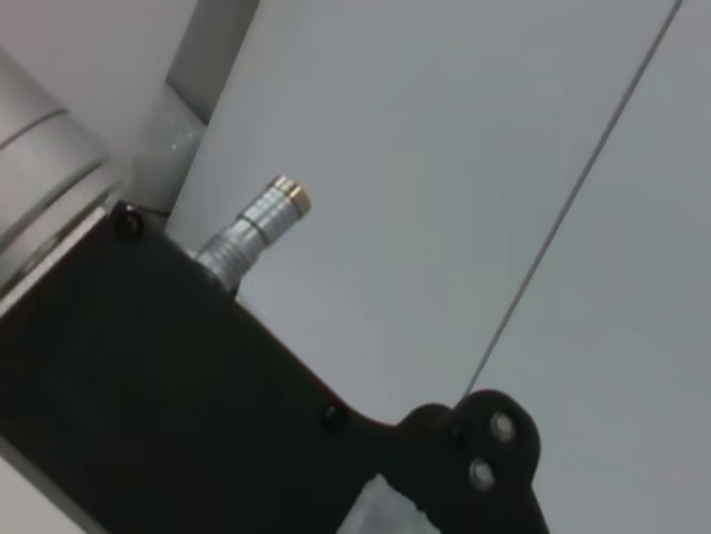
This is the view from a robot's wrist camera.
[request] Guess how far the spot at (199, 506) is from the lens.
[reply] It's roughly 0.117 m from the lens.
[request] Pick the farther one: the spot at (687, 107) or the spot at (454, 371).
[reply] The spot at (454, 371) is deeper.
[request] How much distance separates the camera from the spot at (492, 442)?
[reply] Close to 0.126 m.
